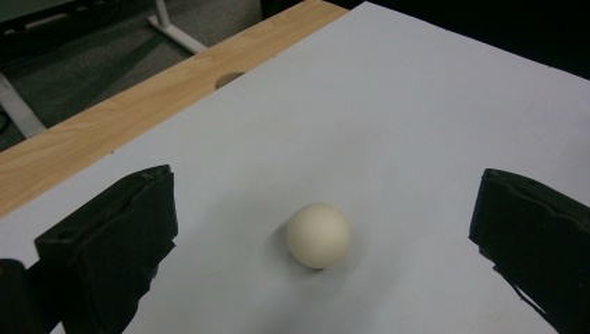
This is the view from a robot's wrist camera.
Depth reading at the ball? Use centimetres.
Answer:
17.1 cm
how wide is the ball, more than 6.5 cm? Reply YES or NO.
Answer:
NO
